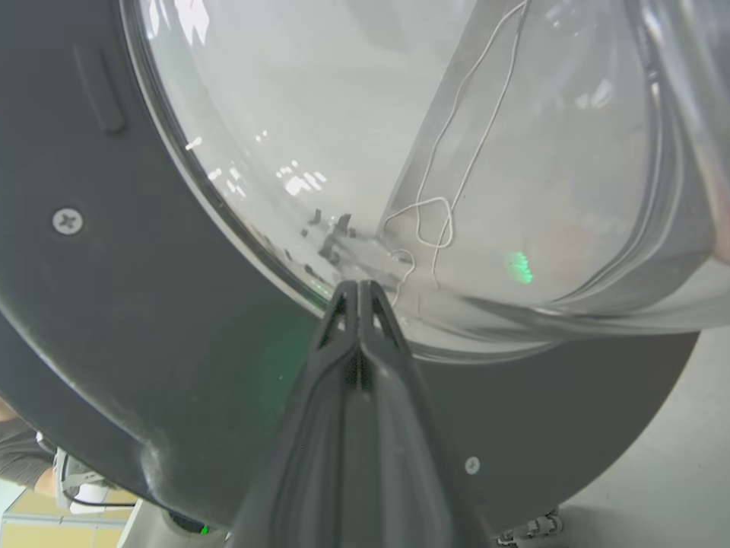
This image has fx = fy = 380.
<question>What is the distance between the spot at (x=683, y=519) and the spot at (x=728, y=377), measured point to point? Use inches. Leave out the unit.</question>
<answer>7.0</answer>
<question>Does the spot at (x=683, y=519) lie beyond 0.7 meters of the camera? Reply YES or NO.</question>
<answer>NO</answer>
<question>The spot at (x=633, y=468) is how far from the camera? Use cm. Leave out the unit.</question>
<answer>50.1</answer>
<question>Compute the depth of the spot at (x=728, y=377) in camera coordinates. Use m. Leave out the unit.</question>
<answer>0.437</answer>
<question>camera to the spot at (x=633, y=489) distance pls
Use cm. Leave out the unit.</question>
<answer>49.4</answer>
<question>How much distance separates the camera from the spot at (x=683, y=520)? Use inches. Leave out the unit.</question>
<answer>17.2</answer>
